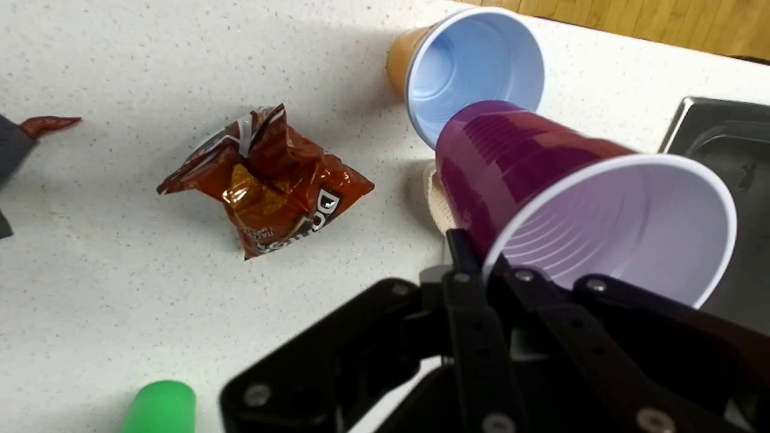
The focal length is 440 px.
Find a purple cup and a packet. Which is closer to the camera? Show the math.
Purple cup: at (581, 206), depth: about 20.4 cm
Packet: at (284, 187), depth: about 32.8 cm
Compare the depths: 20.4 < 32.8
Closer to the camera: purple cup
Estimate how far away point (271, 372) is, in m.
0.091
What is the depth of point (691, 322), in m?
0.103
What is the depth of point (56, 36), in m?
0.310
